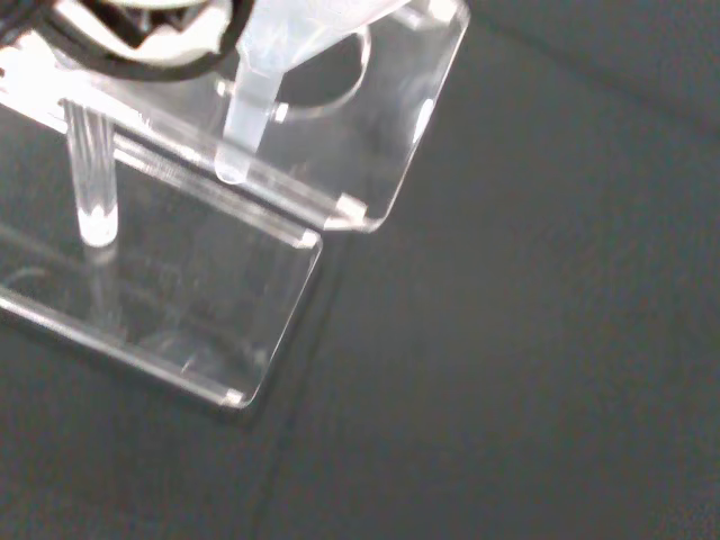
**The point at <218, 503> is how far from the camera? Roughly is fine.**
31 cm.

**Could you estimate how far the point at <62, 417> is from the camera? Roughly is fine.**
30 cm.

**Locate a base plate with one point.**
<222, 307>

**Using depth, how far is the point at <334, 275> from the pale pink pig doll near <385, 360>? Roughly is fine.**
This photo doesn't show any pale pink pig doll.

